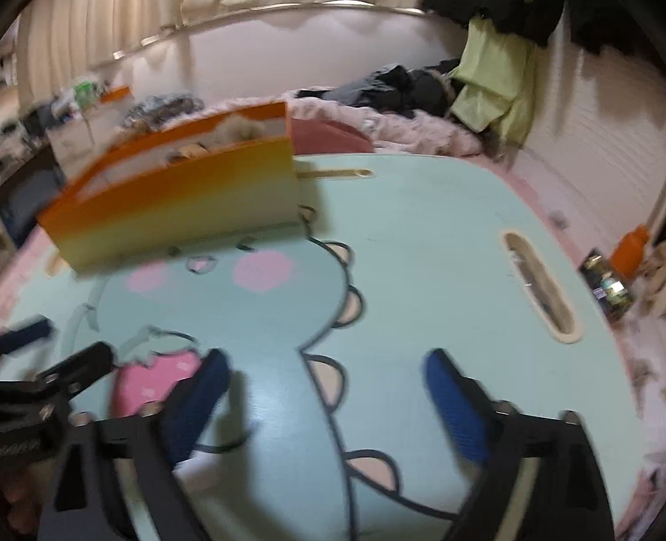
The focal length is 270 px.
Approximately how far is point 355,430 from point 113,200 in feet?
0.678

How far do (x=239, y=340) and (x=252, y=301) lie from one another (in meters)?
0.026

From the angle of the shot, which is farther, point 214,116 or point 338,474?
point 214,116

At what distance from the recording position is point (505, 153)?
0.785 meters

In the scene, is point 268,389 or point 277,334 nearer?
point 268,389

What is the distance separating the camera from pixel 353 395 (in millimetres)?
108

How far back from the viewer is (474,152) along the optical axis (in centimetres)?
83.8

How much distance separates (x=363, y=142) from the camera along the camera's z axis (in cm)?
35.3

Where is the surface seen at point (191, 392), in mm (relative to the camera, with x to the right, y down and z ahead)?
(-46, 40, 72)

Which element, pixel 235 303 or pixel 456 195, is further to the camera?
pixel 456 195

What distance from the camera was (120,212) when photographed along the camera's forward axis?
148 millimetres

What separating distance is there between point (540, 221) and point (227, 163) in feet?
0.885

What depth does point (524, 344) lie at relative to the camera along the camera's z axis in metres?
0.120

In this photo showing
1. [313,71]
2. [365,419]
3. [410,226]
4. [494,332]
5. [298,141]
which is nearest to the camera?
[365,419]

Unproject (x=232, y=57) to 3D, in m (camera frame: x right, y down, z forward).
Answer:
(-0.489, -1.081, 0.968)

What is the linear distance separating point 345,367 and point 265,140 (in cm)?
13.2

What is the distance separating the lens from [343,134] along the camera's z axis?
347mm

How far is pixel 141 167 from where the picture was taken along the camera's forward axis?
0.769ft

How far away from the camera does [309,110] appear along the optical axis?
51.6 cm

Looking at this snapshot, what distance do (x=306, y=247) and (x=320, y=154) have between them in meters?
0.169

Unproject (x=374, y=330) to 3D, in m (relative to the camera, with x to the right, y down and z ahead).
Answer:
(0.021, 0.030, 0.132)

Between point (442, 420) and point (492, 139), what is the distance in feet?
3.541

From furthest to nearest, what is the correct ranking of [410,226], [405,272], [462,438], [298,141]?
1. [298,141]
2. [410,226]
3. [405,272]
4. [462,438]
